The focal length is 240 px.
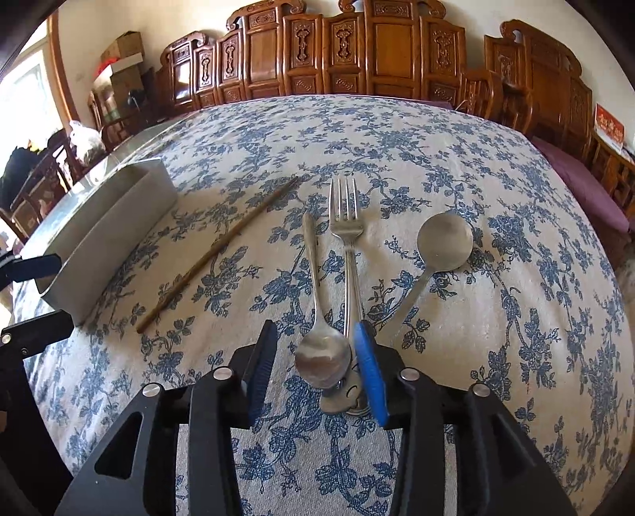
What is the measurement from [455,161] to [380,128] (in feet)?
0.45

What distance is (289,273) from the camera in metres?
0.17

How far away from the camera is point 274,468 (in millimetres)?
90

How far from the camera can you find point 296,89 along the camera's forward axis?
104.9 cm

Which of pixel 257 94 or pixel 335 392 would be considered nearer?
pixel 335 392

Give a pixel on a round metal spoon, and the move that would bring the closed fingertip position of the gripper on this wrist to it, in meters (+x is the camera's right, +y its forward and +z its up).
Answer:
(443, 246), offset (0.088, 0.026, 0.052)

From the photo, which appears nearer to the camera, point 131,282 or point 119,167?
point 131,282

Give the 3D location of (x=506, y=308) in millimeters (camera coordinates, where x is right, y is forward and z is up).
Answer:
(131, 129, -28)

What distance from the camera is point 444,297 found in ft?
0.47

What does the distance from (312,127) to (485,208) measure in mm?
287

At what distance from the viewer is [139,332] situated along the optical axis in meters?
0.14

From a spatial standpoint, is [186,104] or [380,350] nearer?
[380,350]

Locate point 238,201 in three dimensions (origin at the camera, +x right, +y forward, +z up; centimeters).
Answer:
(-7.8, 23.0, 6.7)

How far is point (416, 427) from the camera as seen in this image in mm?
53

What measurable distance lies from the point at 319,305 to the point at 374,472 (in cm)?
10.2

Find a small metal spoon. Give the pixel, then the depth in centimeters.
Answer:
(318,318), 14.2 centimeters

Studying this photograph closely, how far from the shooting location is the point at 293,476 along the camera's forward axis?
3.43 inches

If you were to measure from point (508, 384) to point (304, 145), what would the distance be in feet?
1.07

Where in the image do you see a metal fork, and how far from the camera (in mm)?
[348,238], 181 mm

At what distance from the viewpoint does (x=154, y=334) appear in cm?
14.4
